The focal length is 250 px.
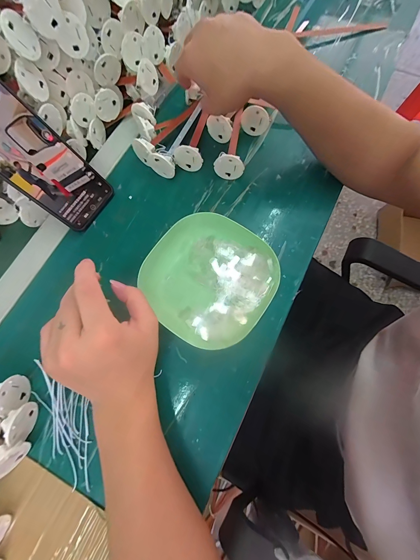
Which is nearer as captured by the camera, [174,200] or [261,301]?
[261,301]

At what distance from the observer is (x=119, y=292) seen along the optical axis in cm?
24.1

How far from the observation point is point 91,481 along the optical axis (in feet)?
0.817

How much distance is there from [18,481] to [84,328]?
227mm

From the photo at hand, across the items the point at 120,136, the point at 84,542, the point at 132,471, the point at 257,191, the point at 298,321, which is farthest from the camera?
the point at 298,321

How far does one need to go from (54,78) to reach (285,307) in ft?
1.324

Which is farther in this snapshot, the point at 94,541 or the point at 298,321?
the point at 298,321

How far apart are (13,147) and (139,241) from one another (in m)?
0.158

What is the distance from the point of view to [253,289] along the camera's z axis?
28.8 cm

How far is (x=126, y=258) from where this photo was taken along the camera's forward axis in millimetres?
316

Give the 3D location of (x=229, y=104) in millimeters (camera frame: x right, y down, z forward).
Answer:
(22, -199, 281)

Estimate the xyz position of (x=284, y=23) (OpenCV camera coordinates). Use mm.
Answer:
(131, -453, 436)

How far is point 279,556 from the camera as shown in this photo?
33.6 centimetres

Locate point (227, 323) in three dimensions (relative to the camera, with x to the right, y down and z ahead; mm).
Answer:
(19, 49, 278)

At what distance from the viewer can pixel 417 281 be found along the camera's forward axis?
45.1 centimetres

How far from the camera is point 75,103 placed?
0.319 metres

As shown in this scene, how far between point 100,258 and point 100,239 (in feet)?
0.090

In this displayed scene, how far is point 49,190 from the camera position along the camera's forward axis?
290 millimetres

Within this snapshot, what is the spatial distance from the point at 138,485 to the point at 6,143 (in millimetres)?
347

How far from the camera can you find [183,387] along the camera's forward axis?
0.889ft

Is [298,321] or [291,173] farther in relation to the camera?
[298,321]

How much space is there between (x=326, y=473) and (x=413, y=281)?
35.7 cm

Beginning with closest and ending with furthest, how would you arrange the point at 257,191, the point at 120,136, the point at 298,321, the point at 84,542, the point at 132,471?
the point at 132,471, the point at 84,542, the point at 257,191, the point at 120,136, the point at 298,321
